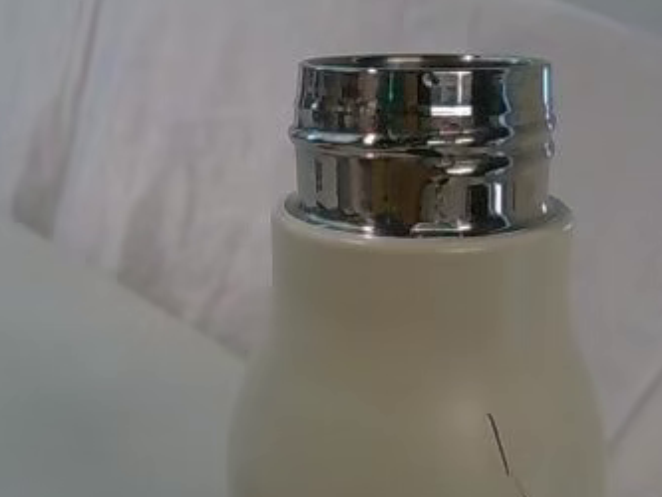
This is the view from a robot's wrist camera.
the spot at pixel 108,110 z-depth = 70.6 centimeters
the spot at pixel 430,261 or the spot at pixel 42,414 in front = the spot at pixel 430,261
the spot at pixel 579,175 distance to camera = 50.9 centimeters
the spot at pixel 231,388 observed depth = 54.2 centimeters
